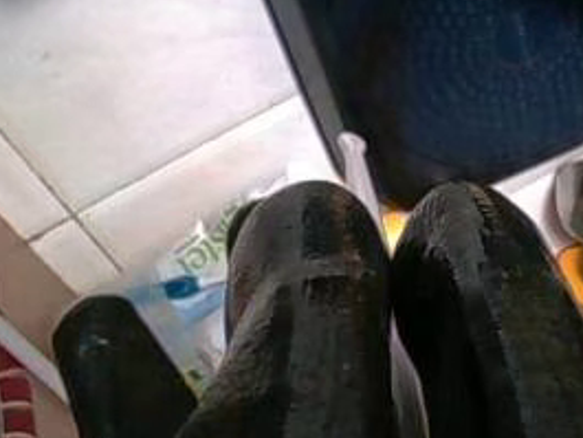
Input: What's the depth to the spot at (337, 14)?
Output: 496 millimetres
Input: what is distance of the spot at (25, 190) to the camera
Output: 546 millimetres
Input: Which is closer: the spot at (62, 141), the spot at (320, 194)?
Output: the spot at (320, 194)
